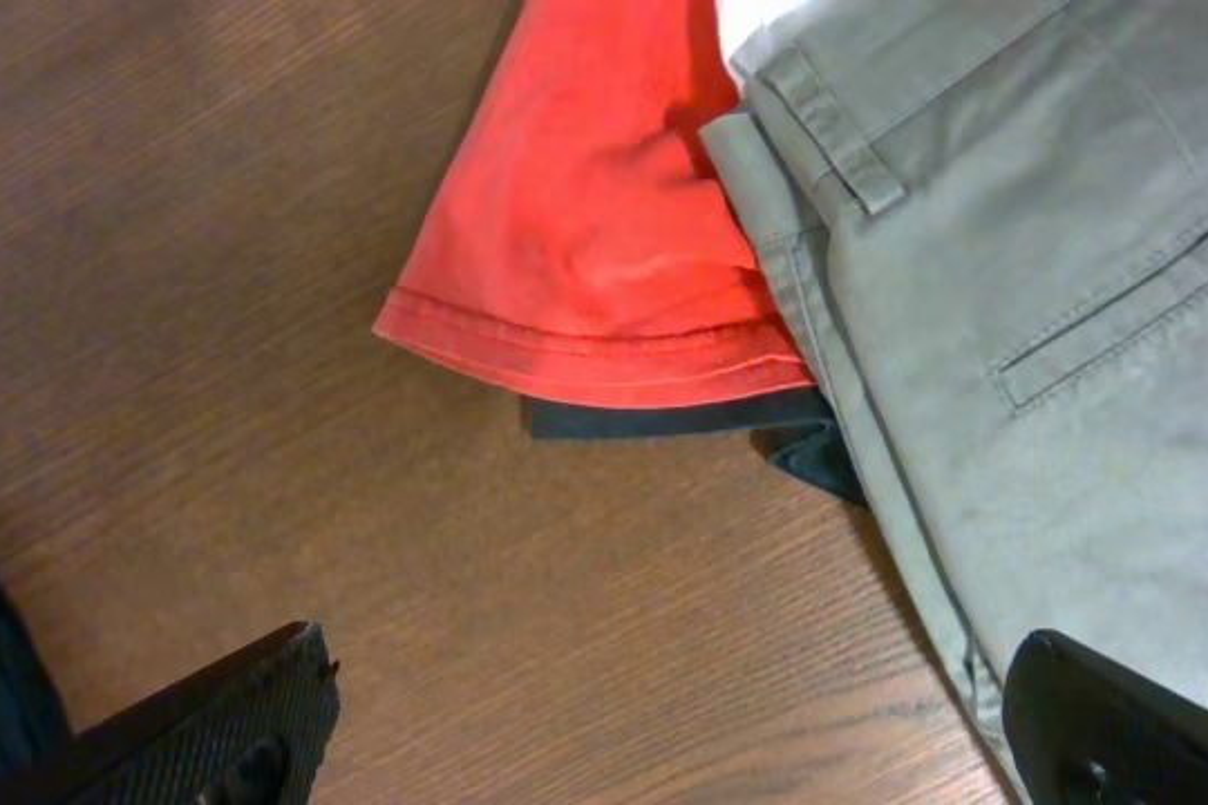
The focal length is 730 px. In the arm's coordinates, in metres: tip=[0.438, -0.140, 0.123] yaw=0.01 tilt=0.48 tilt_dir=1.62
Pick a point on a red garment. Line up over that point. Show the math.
Red garment: pixel (582, 294)
Going straight down, the gripper lands at: (678, 533)
Error right in the picture ≈ -0.029 m
Error up in the picture ≈ 0.073 m
Picture right, in the arm's axes = (cos(yaw), sin(yaw)) = (cos(0.01), sin(0.01)) = (1.000, 0.010)
Picture up, in the arm's axes = (-sin(yaw), cos(yaw)) = (-0.010, 1.000)
Move = error right · picture right + error up · picture up = -0.029 · (1.000, 0.010) + 0.073 · (-0.010, 1.000) = (-0.030, 0.073) m
Target = tip + move = (0.438, -0.140) + (-0.030, 0.073) = (0.408, -0.067) m
Distance to move = √((-0.030)² + 0.073²) = 0.079 m
Lined up to begin with (within 0.02 m)? 0.079 ≥ 0.02, so no
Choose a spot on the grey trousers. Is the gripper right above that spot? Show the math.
Grey trousers: pixel (1061, 188)
Going straight down, the gripper lands at: (678, 533)
Error right in the picture ≈ 0.099 m
Error up in the picture ≈ 0.095 m
Picture right, in the arm's axes = (cos(yaw), sin(yaw)) = (cos(0.01), sin(0.01)) = (1.000, 0.010)
Picture up, in the arm's axes = (-sin(yaw), cos(yaw)) = (-0.010, 1.000)
Move = error right · picture right + error up · picture up = 0.099 · (1.000, 0.010) + 0.095 · (-0.010, 1.000) = (0.098, 0.096) m
Target = tip + move = (0.438, -0.140) + (0.098, 0.096) = (0.536, -0.044) m
Distance to move = √(0.098² + 0.096²) = 0.137 m
Lined up (within 0.02 m)? 0.137 ≥ 0.02, so no
